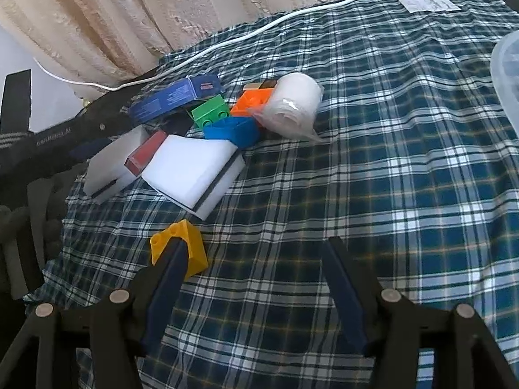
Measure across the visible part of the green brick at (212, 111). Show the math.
Physical span: about 3.3 cm
Endpoints: (194, 122), (226, 103)
Span in pixels = sqrt((226 - 194)^2 + (122 - 103)^2) = 37 px
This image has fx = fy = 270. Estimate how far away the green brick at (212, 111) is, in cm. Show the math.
Distance = focal length * physical span / span in pixels = 270 * 3.3 / 37 = 24.1 cm
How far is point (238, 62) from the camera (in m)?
0.358
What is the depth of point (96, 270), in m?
0.210
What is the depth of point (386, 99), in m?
0.193
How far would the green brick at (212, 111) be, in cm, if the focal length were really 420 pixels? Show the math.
Distance = focal length * physical span / span in pixels = 420 * 3.3 / 37 = 37.5 cm
